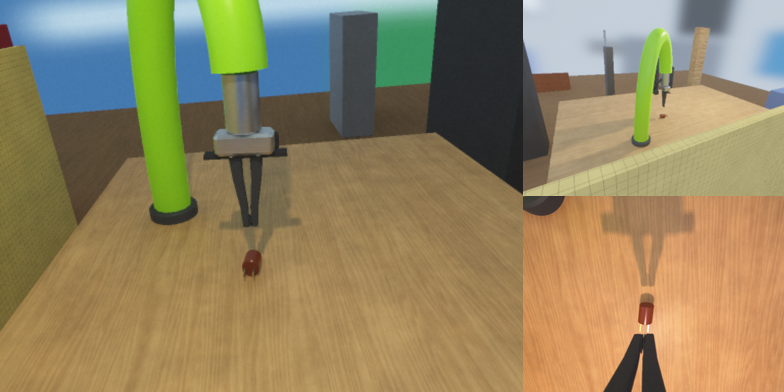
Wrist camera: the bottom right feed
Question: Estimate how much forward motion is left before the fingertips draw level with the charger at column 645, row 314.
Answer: Approx. 1.9 inches.

